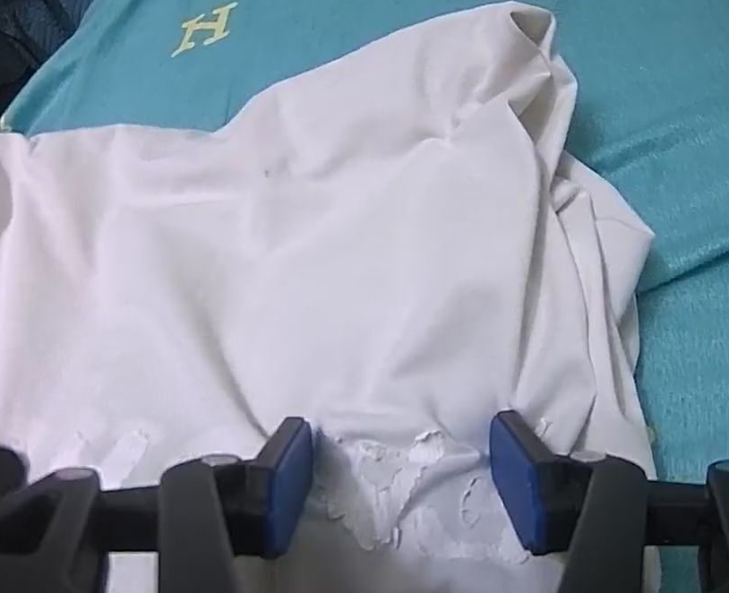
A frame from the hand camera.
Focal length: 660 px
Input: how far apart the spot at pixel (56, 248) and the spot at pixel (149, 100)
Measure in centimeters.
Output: 16.9 cm
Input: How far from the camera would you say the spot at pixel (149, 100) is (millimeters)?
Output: 369 mm
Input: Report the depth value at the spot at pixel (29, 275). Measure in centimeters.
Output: 22.5 cm
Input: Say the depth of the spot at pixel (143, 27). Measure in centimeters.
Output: 43.3 cm
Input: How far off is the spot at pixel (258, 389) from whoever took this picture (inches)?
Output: 6.8 in
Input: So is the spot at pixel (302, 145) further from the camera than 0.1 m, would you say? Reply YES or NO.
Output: YES
